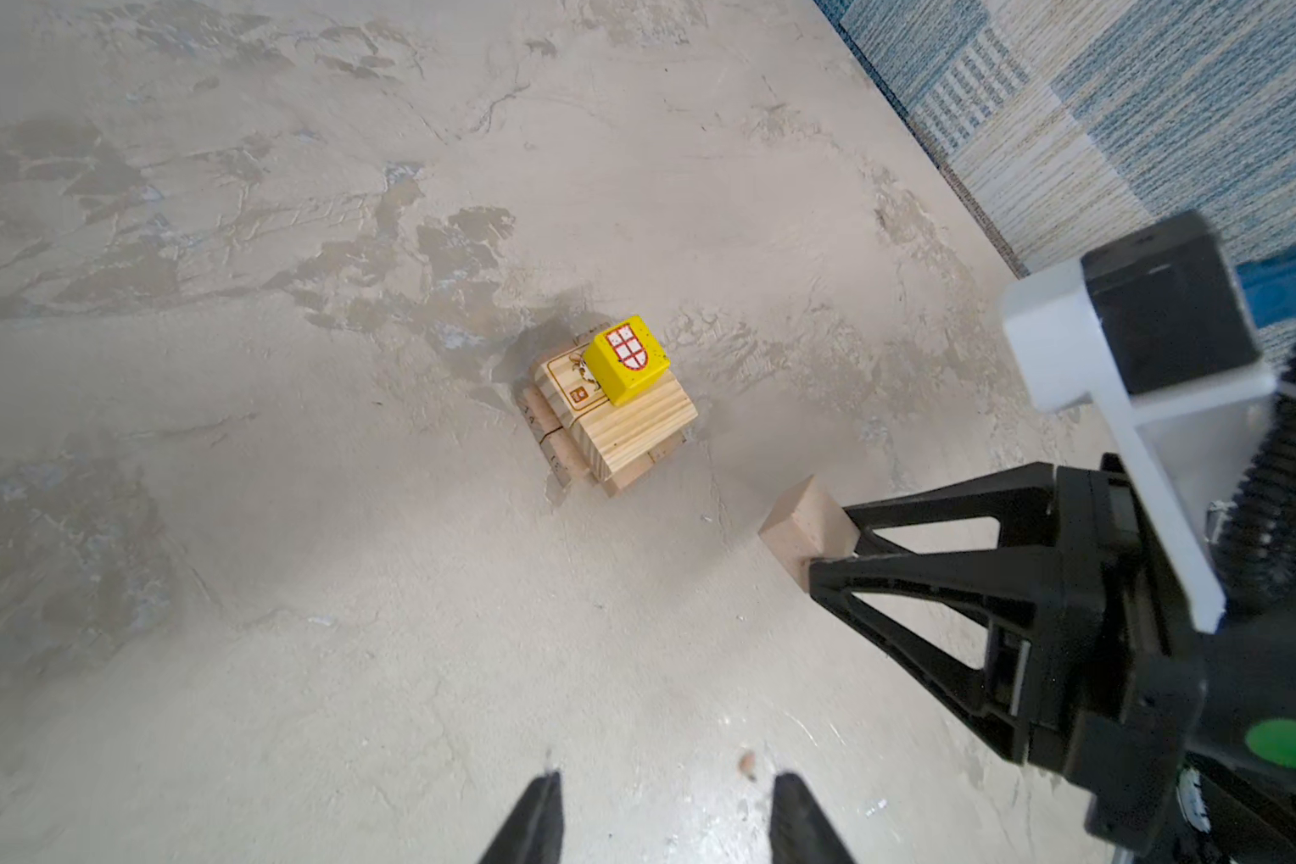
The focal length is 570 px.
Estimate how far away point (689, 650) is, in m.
0.29
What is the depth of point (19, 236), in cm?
23.7
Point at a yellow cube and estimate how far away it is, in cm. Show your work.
Position in the image: (625, 359)
Endpoints: (596, 380), (655, 339)
Size in pixels = √((655 - 596)² + (380 - 339)²) = 72 px
Physical size ≈ 3.4 cm
Depth = focal length × physical size / size in pixels = 570 × 3.4 / 72 = 26.9 cm
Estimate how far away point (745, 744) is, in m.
0.29
